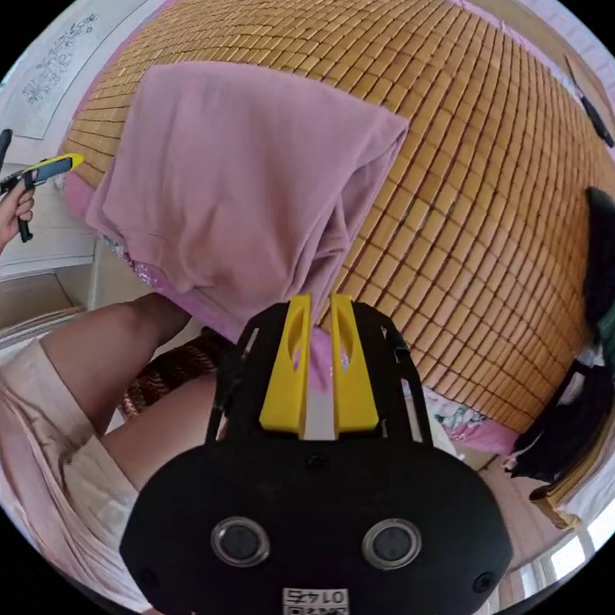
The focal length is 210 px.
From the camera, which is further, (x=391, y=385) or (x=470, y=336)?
(x=470, y=336)

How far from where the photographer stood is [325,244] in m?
0.230

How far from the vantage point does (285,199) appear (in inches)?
8.75

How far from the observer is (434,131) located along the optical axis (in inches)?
7.16

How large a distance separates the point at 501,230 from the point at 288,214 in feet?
0.934

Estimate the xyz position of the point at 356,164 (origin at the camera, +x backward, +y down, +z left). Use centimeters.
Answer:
(-20.3, -16.3, -5.5)

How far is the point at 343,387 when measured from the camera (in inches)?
2.74

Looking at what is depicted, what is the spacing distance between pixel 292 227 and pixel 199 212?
0.440 feet

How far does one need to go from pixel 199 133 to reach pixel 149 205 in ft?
0.438

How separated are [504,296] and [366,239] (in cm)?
22.1

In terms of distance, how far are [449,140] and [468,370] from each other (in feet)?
1.070

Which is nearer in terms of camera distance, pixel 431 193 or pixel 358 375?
pixel 358 375

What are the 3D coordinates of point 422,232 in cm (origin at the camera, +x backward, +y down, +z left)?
(-22.0, -8.9, -13.8)

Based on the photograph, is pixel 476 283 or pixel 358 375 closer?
pixel 358 375

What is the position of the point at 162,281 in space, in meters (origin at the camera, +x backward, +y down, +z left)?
(-0.285, -0.038, 0.226)

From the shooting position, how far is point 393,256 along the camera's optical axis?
233 mm

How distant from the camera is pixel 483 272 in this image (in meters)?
0.218

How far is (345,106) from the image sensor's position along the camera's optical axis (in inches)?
7.25

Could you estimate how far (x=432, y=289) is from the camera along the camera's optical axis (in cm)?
23.5

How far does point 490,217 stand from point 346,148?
0.210 meters

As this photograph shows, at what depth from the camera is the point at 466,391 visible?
0.264 metres
